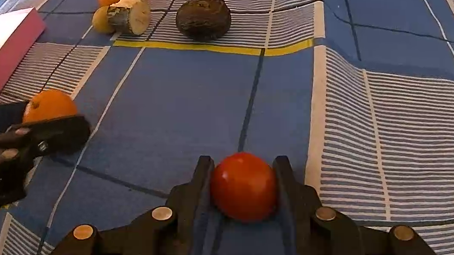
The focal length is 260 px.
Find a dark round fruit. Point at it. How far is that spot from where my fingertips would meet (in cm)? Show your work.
Where the fingertips would meet: pixel (244, 165), depth ≈ 12.9 cm
Dark round fruit: pixel (204, 19), depth ≈ 18.4 cm
Forward = object depth - fingertip depth = 18.4 - 12.9 = 5.5 cm
Right of the fingertips ≈ -2.9 cm
Down from the fingertips ≈ -9.0 cm
Straight-line distance = √(forward² + right² + down²) = √(5.5² + (-2.9)² + (-9.0)²) = 10.9 cm
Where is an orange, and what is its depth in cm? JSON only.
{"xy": [49, 104], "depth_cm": 12.4}
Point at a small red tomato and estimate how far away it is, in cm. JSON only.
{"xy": [242, 182], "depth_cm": 9.9}
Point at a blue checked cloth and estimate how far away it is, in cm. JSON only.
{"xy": [375, 60], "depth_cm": 17.2}
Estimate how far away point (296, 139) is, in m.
0.13
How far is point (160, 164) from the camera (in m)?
0.13
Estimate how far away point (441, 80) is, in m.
0.16
